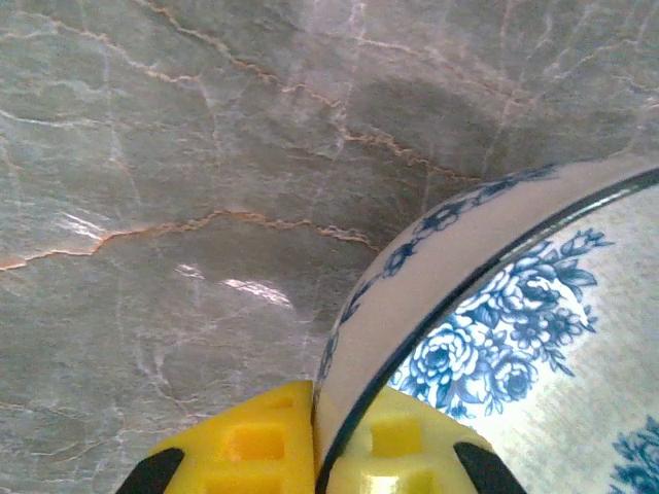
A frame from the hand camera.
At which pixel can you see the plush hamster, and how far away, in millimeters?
not in view

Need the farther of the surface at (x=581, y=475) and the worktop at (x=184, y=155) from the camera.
surface at (x=581, y=475)

